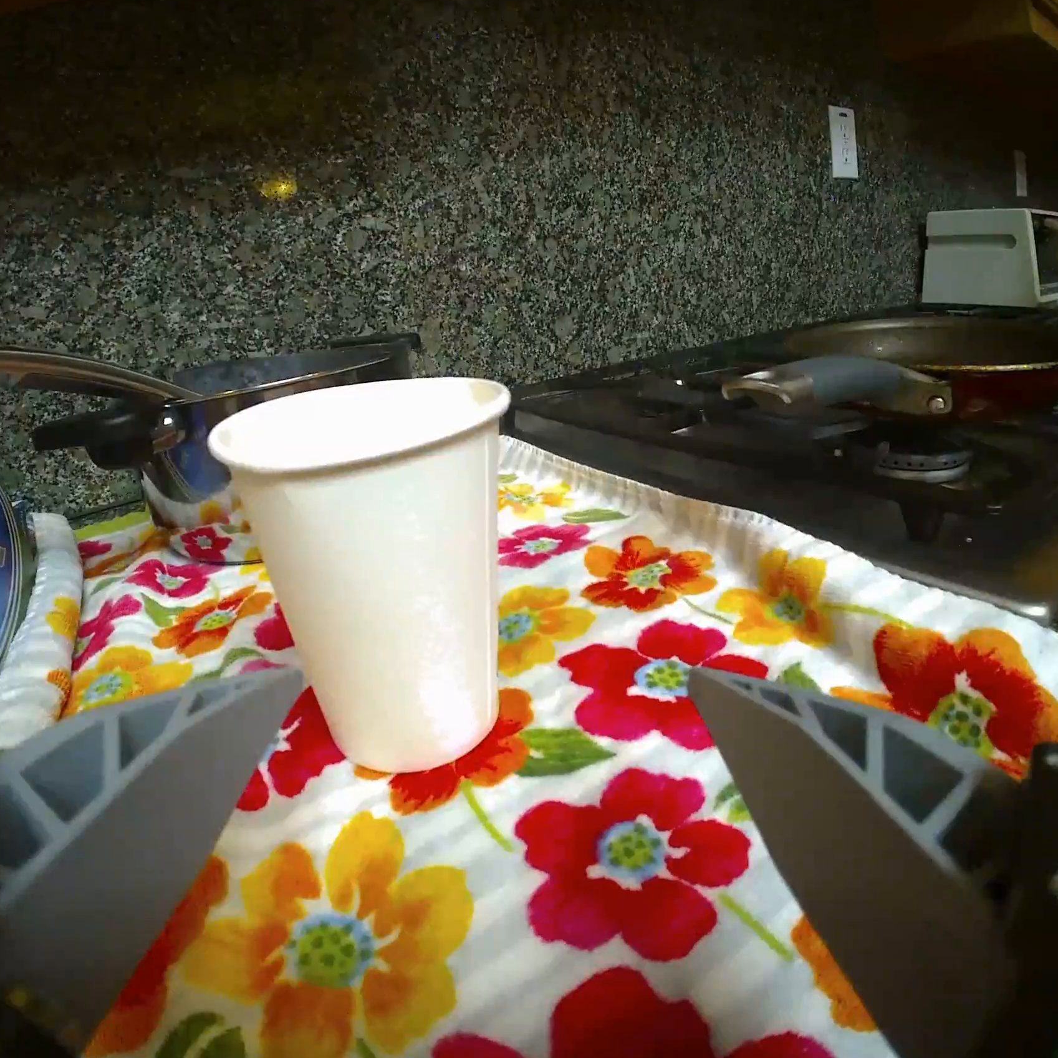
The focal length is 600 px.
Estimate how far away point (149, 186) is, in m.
0.49
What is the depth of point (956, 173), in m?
1.04
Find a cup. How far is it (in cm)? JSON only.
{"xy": [378, 573], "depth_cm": 14.8}
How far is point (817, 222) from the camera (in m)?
0.88
